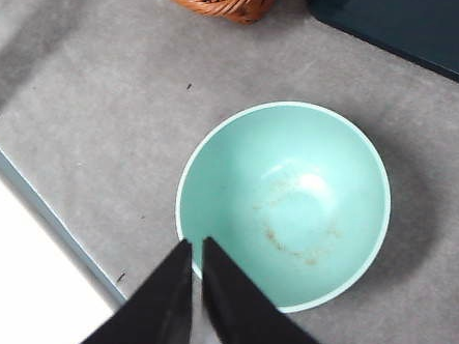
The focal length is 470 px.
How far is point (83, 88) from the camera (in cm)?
42.6
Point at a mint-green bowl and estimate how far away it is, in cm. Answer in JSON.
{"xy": [286, 183], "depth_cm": 31.2}
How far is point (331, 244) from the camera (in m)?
0.29
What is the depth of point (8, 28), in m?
0.51
